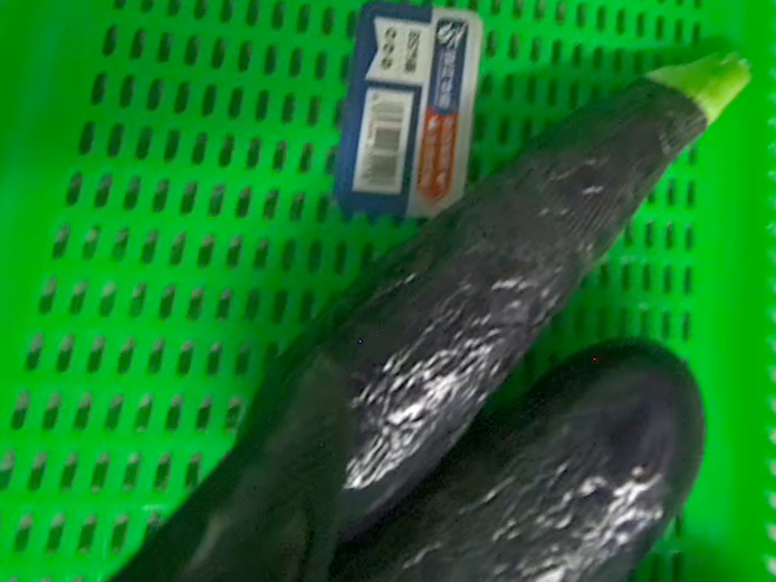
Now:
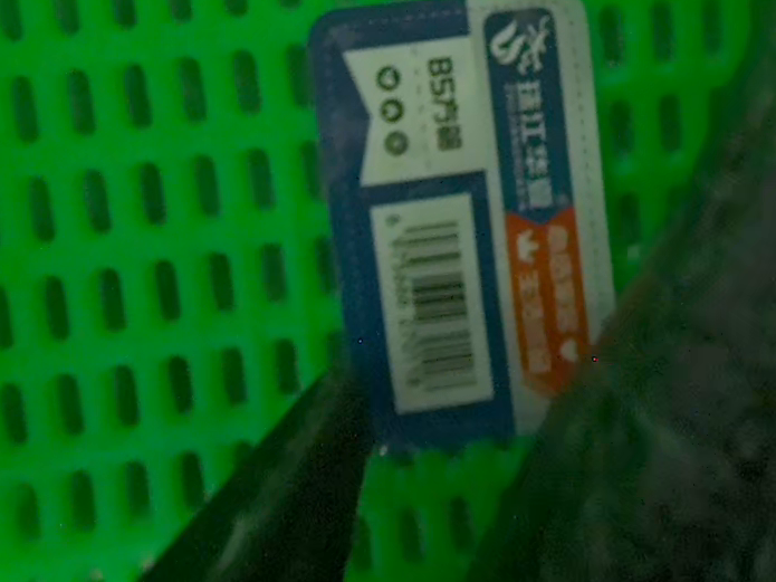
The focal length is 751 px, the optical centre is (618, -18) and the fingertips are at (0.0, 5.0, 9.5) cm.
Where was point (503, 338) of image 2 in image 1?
[412, 165]
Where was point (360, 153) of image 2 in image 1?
[369, 63]
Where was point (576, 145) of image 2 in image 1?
[465, 85]
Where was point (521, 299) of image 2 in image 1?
[425, 147]
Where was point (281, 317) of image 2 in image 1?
[310, 133]
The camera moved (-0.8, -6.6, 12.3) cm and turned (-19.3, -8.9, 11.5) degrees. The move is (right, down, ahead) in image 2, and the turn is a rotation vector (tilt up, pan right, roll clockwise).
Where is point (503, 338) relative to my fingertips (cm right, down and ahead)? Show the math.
Match in image 1: (412, 165)
Lens distortion: small
Without the rotation = (412, 165) rotated by (19.3, 8.9, -11.5) degrees = (551, -68)
Shift in y = -68 - 338 = -406 px
Pixels from centre = -68 - (-18) = -50 px
Depth = (focal length * move down - pixels from centre * move ahead) / shift = (751 * (-6.6) - (-50) * 12.3) / (-406) = (-4956.6 - (-615)) / (-406) = -4341.6 / (-406) = 10.7 cm
Right of the camera ≈ -1.6 cm
Down from the camera ≈ 4.8 cm
From the fingertips = (right, down, depth) - fingertips = (-1.6, 4.8, 10.7) - (0.0, 5.0, 9.5) = (-1.6, -0.2, 1.2) cm
Between the fingers? maybe
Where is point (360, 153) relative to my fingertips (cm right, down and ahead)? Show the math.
Match in image 1: (369, 63)
Lens distortion: small
Without the rotation = (369, 63) rotated by (19.3, 8.9, -11.5) degrees = (487, -154)
Shift in y = -154 - 153 = -307 px
Pixels from centre = -154 - (-18) = -136 px
Depth = (focal length * move down - pixels from centre * move ahead) / shift = (751 * (-6.6) - (-136) * 12.3) / (-307) = (-4956.6 - (-1672.8)) / (-307) = -3283.8 / (-307) = 10.7 cm
Right of the camera = (x - centre x) * depth / focal length = (360 - 618) * 10.7 / 751 = -3.7 cm
Down from the camera = (y - centre y) * depth / focal length = (153 - (-18)) * 10.7 / 751 = 2.4 cm
From the fingertips = (right, down, depth) - fingertips = (-3.7, 2.4, 10.7) - (0.0, 5.0, 9.5) = (-3.7, -2.6, 1.2) cm
Between the fingers? no
